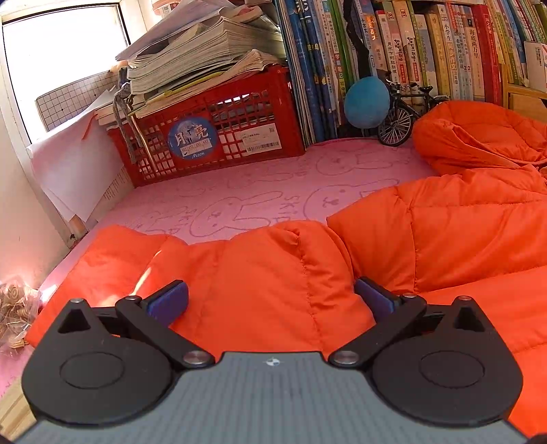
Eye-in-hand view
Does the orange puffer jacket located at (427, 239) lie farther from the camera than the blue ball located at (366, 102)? No
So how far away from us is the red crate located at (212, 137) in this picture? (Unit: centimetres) 39.3
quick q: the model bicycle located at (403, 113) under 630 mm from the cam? Yes
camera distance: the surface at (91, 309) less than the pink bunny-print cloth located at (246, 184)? Yes
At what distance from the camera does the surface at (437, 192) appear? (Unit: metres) 0.151
